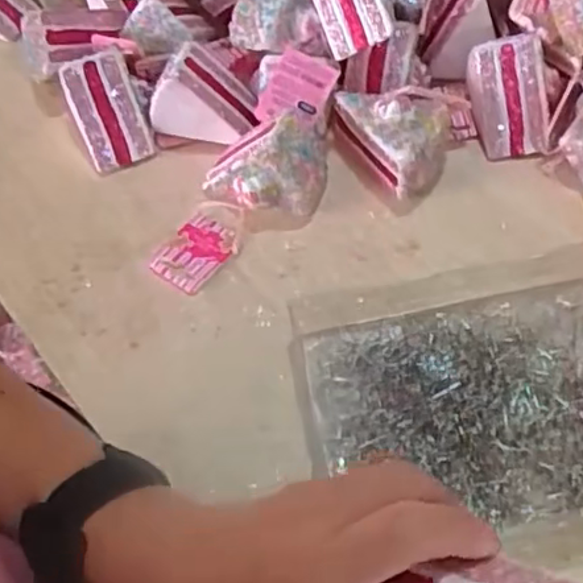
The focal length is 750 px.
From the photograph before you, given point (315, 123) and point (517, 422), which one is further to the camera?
point (315, 123)

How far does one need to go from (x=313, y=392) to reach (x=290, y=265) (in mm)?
105

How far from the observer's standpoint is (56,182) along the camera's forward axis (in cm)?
62.6

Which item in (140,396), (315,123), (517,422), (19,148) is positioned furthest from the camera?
(19,148)

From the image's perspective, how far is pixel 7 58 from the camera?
28.87 inches

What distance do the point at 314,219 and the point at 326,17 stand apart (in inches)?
6.20

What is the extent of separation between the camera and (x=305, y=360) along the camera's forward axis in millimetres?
513

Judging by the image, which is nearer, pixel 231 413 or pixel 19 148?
pixel 231 413

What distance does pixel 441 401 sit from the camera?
0.48 metres

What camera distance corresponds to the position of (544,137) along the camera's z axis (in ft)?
1.88

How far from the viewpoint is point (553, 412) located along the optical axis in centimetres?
47.0

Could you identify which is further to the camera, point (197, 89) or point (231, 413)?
point (197, 89)

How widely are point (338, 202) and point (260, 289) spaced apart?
102 mm

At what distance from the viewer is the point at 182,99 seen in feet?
1.99

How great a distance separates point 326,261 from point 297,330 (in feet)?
0.21

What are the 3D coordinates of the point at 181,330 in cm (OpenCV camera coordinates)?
(-7.8, 2.7, 53.5)

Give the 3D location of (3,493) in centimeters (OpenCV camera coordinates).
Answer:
(-13.3, 9.3, 35.5)

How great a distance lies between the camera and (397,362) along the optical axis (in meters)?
0.50

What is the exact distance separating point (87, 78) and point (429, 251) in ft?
1.01

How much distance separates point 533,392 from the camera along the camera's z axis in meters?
0.48

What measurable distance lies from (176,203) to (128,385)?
0.515 feet

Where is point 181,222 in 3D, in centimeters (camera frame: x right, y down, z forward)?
(-8.5, -5.4, 58.3)

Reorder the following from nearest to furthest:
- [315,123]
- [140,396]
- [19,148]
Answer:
[140,396] < [315,123] < [19,148]
